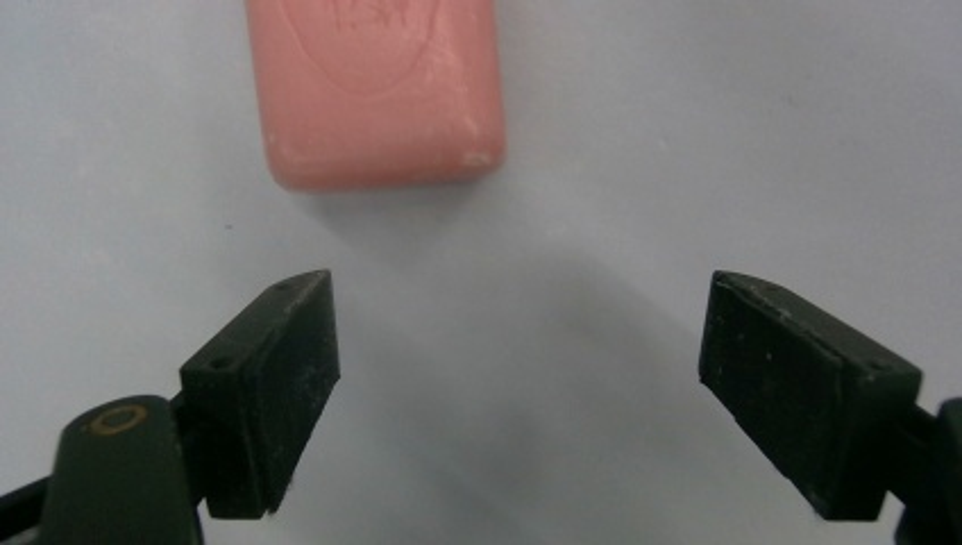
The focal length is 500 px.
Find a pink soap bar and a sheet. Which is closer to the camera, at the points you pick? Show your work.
Pink soap bar: at (375, 87), depth ≈ 10.0 cm
Sheet: at (702, 137), depth ≈ 12.7 cm
Depths: 10.0 < 12.7
Closer: pink soap bar
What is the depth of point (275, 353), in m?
0.072
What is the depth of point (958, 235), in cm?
12.8
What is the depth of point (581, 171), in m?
0.128
